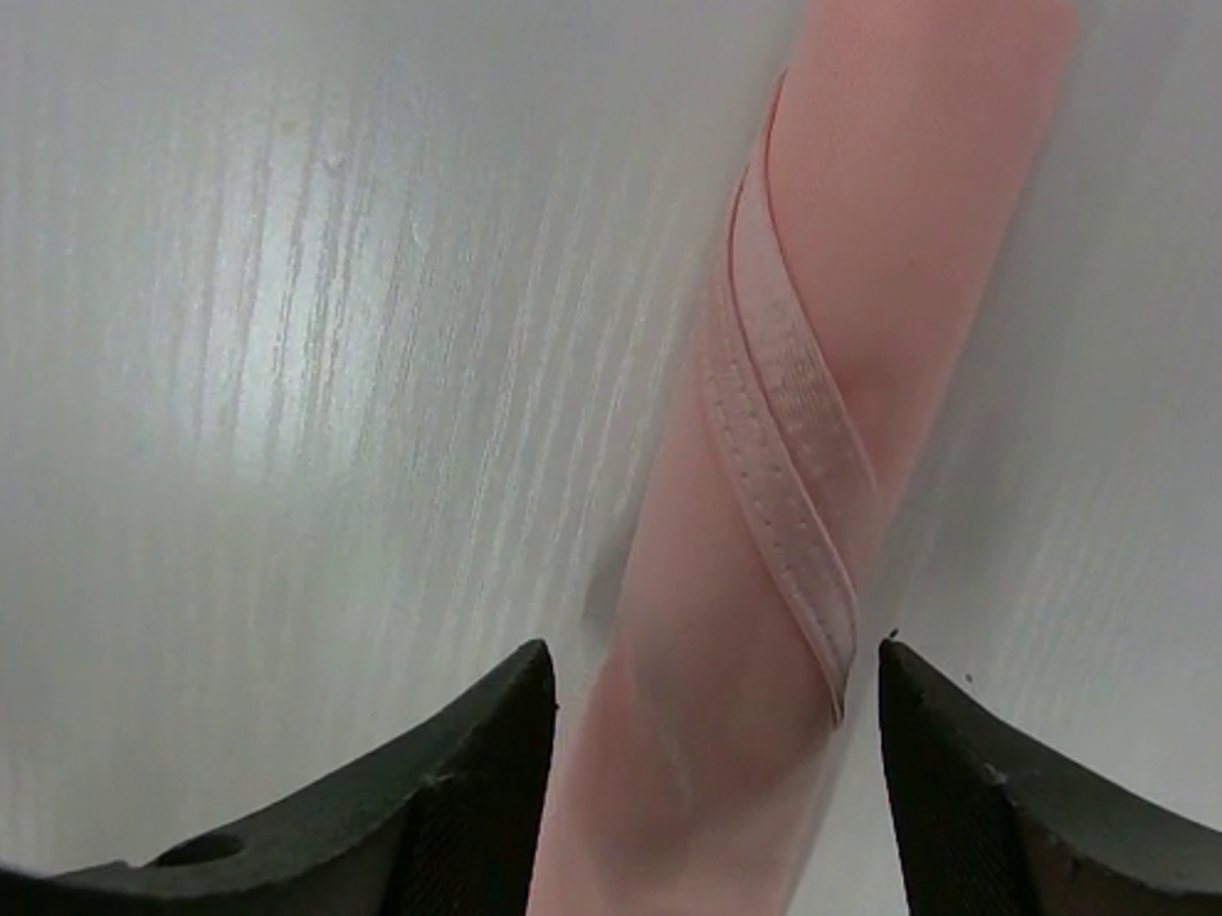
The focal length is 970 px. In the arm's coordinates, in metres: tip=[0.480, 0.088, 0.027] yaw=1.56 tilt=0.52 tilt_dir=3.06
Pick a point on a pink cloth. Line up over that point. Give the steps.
Pink cloth: pixel (892, 159)
Going straight down, the gripper lands at: (708, 623)
Gap right in the picture ≈ 0.023 m
Gap up in the picture ≈ 0.068 m
Picture right, in the arm's axes = (cos(yaw), sin(yaw)) = (cos(1.56), sin(1.56)) = (0.011, 1.000)
Picture up, in the arm's axes = (-sin(yaw), cos(yaw)) = (-1.000, 0.011)
Move = gap right · picture right + gap up · picture up = 0.023 · (0.011, 1.000) + 0.068 · (-1.000, 0.011) = (-0.068, 0.024) m
Goal = tip + move = (0.480, 0.088) + (-0.068, 0.024) = (0.412, 0.112) m
Length of the move = √((-0.068)² + 0.024²) = 0.072 m
Lined up to begin with (within 0.02 m)? 0.072 ≥ 0.02, so no
